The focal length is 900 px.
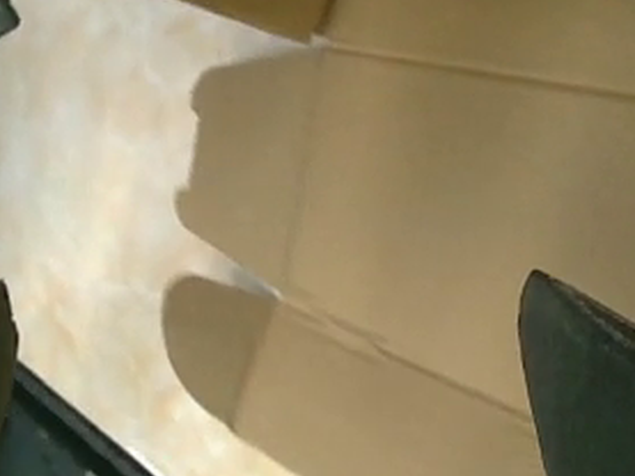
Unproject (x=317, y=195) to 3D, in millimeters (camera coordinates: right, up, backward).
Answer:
(0, 15, -305)

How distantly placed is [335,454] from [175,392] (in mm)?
94

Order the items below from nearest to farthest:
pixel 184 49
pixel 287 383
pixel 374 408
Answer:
pixel 374 408 → pixel 287 383 → pixel 184 49

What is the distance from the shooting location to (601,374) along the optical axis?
117 millimetres

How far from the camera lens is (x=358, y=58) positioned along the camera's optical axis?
0.960 ft

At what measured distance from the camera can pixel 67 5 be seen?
0.419 m

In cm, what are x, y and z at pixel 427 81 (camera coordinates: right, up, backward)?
(3.4, 4.8, -27.3)

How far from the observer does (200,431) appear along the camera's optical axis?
0.352 meters

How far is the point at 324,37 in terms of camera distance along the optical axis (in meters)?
0.303

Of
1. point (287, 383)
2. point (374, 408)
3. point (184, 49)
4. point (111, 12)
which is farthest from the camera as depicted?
point (111, 12)

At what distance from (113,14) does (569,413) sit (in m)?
0.316

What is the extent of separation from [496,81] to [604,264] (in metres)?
0.060

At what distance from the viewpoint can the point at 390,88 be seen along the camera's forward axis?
0.283 m

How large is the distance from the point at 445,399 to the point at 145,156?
174 millimetres

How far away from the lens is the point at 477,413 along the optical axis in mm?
260

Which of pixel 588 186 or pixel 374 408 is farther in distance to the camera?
pixel 374 408

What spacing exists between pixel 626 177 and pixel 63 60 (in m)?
0.287

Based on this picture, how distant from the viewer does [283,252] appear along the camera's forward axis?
0.316 m

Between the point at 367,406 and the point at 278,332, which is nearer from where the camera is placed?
the point at 367,406

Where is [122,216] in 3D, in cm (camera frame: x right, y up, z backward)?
(-8.4, 1.0, -38.7)

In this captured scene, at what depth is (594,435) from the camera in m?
0.119

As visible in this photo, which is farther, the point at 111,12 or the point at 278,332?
the point at 111,12

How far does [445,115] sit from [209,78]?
0.114 meters
